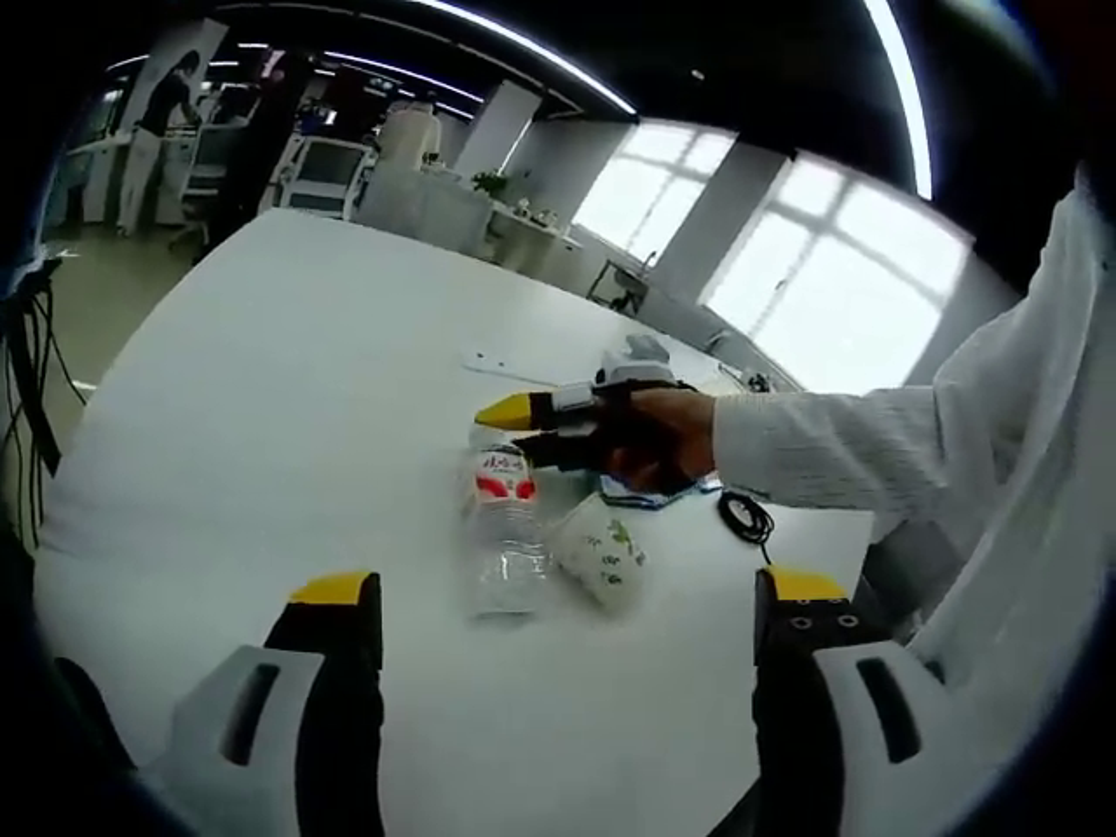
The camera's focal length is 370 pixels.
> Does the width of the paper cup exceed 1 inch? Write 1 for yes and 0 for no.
1
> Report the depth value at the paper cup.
10.2 inches
